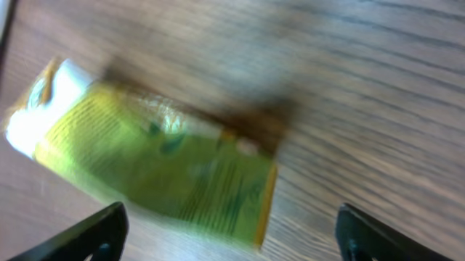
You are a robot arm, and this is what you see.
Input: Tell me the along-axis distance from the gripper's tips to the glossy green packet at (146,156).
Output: 3.4 cm.
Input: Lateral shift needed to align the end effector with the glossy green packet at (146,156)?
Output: Left by 4.4 cm.
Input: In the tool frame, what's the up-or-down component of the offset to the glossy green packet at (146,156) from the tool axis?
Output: Up by 0.7 cm.
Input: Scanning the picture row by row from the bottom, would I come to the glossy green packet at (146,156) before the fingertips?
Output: No.
